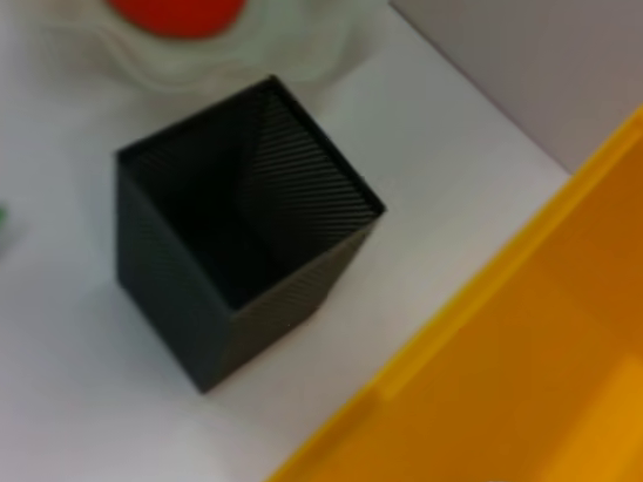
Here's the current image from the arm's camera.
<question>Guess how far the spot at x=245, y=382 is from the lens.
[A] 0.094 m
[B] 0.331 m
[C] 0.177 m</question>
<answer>[B]</answer>
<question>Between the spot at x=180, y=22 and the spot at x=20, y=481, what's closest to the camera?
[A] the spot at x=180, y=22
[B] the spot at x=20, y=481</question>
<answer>[B]</answer>
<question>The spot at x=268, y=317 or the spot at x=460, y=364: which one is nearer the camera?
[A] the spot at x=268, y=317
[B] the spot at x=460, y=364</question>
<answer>[A]</answer>
